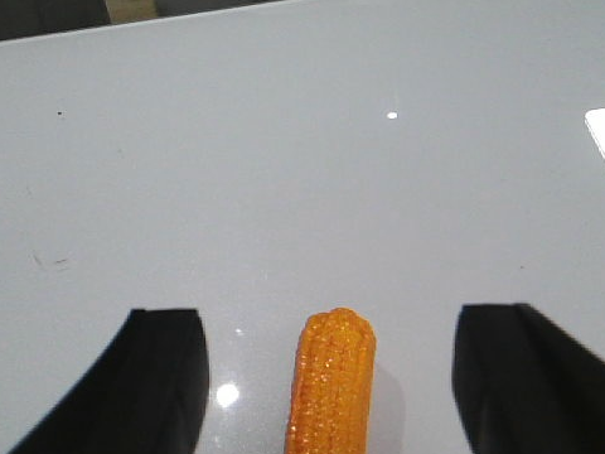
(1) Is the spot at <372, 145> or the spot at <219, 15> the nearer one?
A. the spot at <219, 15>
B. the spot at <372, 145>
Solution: B
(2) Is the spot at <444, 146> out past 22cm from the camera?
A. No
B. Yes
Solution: B
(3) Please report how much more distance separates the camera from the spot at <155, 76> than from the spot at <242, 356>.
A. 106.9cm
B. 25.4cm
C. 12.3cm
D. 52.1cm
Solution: B
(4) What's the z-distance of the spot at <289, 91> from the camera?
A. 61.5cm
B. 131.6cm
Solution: A
